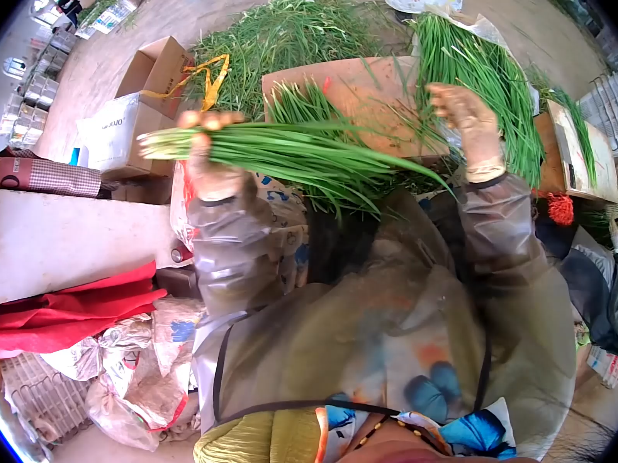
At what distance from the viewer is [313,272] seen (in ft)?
1.57

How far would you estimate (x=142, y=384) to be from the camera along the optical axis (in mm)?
795

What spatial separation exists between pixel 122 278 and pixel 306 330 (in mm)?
757

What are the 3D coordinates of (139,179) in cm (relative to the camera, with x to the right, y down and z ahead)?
(-86.1, -27.0, 95.8)

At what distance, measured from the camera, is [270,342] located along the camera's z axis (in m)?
0.27

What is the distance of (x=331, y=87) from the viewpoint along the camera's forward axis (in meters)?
0.62

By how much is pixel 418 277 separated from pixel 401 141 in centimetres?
39.4

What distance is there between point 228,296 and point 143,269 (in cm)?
65.9

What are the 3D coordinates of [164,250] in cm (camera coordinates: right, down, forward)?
(-59.7, 7.6, 84.8)

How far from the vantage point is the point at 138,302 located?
2.281 feet

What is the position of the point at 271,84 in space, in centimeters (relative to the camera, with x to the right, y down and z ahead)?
(-11.6, -45.8, 63.0)

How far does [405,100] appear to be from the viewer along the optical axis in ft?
1.89

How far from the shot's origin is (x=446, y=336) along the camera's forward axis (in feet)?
0.67

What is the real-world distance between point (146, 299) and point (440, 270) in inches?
37.04

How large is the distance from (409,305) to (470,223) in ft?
0.48

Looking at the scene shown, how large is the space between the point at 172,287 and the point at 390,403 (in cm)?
113.9

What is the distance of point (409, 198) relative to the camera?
658 millimetres

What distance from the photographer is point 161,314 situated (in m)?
0.84
